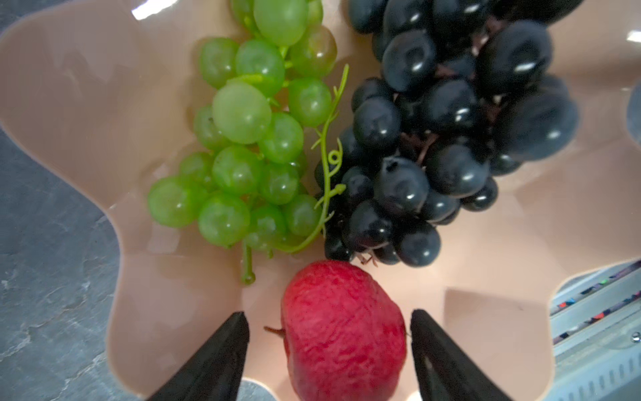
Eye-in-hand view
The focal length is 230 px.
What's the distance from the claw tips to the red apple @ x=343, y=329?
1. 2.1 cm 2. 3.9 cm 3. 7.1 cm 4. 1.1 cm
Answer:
1.
